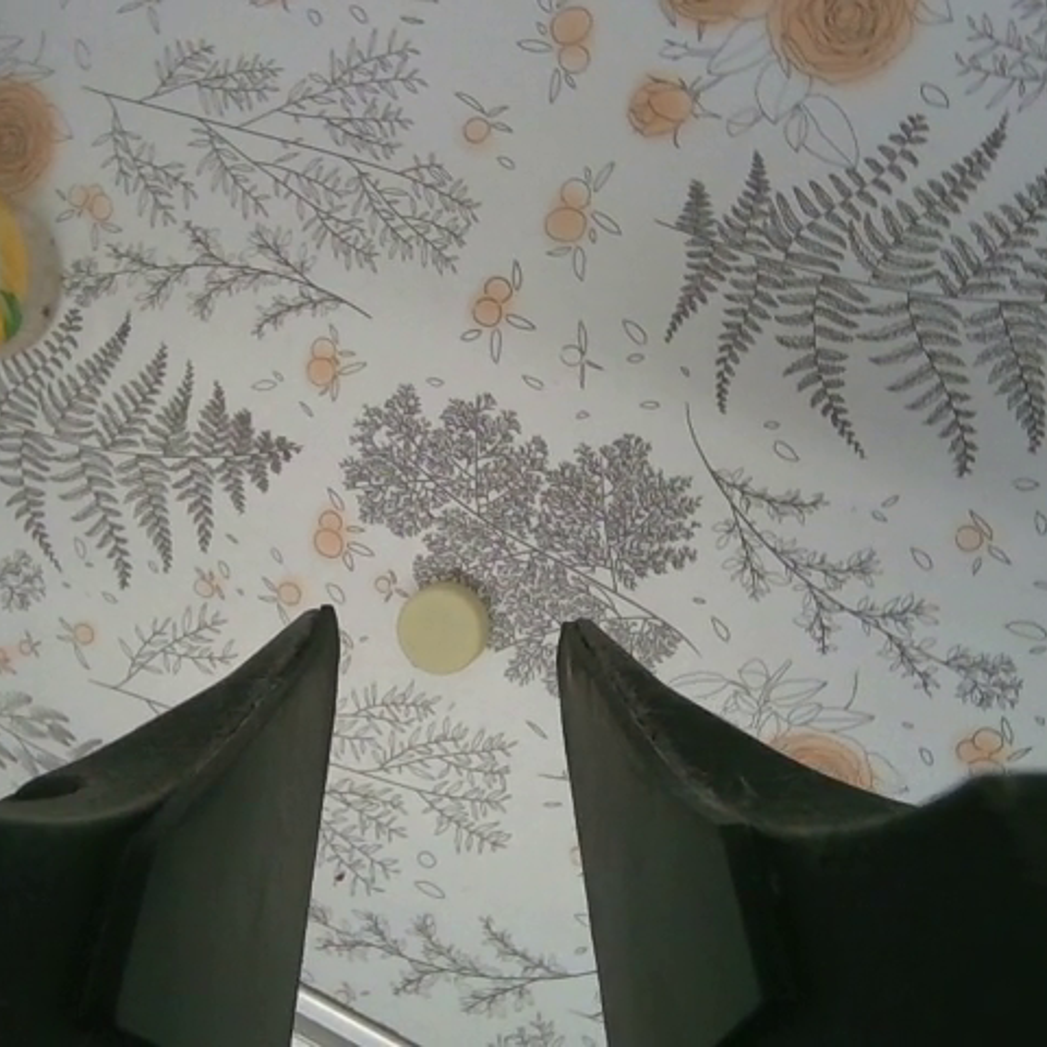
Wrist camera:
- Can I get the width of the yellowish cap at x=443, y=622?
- about 3.0 centimetres
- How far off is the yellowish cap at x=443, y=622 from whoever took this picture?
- about 28.2 centimetres
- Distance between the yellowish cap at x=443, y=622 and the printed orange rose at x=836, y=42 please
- about 21.2 centimetres
